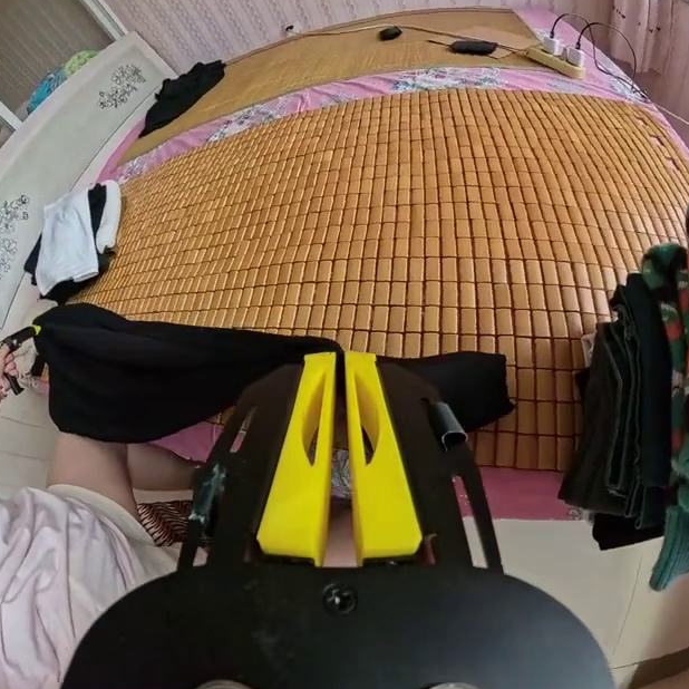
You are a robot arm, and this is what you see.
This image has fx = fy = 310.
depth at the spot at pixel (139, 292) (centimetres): 62
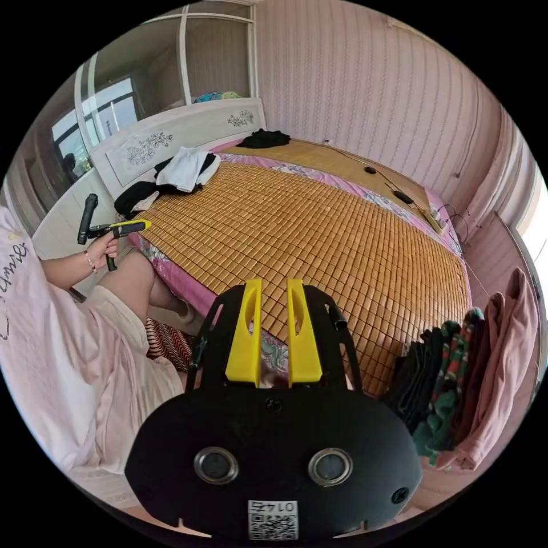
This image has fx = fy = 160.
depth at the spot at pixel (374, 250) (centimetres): 51
